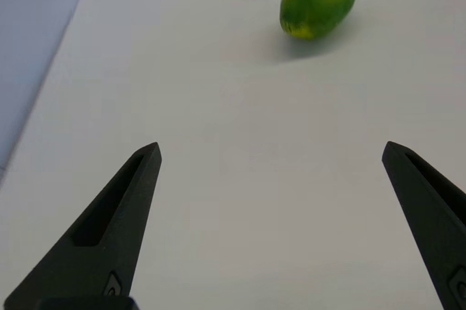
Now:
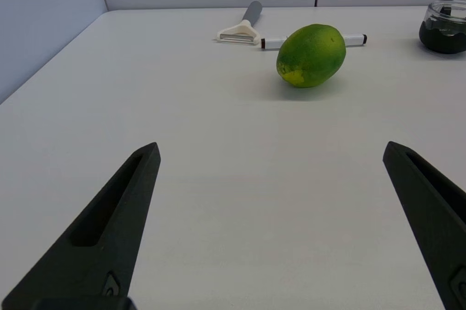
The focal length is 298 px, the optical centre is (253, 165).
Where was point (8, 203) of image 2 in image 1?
[63, 218]
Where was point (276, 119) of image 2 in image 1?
[287, 87]
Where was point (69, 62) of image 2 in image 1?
[70, 50]
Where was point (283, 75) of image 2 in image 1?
[289, 33]
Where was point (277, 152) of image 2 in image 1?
[292, 128]
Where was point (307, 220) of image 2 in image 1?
[328, 203]
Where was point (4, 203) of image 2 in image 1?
[59, 218]
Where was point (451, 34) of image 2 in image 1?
out of view
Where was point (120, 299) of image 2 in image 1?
on the gripper
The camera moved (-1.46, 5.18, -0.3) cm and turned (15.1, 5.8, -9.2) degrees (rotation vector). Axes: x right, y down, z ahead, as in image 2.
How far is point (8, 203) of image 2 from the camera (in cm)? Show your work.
Same point in image 1: (63, 218)
Lens distortion: small
Without the rotation = (63, 218) rotated by (-15.1, -5.8, 9.2) degrees = (-14, 273)
Disparity in y = 273 - 203 = 70 px
Pixels from centre = 273 - 165 = 108 px
Depth = (focal length * move down - pixels from centre * move ahead) / disparity = (298 * 5.18 - 108 * (-0.3)) / 70 = (1543.64 - (-32.4)) / 70 = 1576.04 / 70 = 22.5 cm
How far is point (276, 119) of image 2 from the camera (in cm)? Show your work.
Same point in image 1: (287, 87)
Lens distortion: small
Without the rotation = (287, 87) rotated by (-15.1, -5.8, 9.2) degrees = (261, 171)
Disparity in y = 171 - 119 = 52 px
Pixels from centre = 171 - 165 = 6 px
Depth = (focal length * move down - pixels from centre * move ahead) / disparity = (298 * 5.18 - 6 * (-0.3)) / 52 = (1543.64 - (-1.8)) / 52 = 1545.44 / 52 = 29.7 cm
